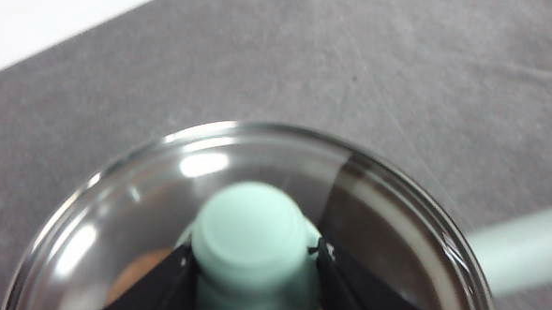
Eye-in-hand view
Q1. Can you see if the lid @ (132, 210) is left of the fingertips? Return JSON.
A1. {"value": true}

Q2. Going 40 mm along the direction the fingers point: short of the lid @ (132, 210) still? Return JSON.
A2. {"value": true}

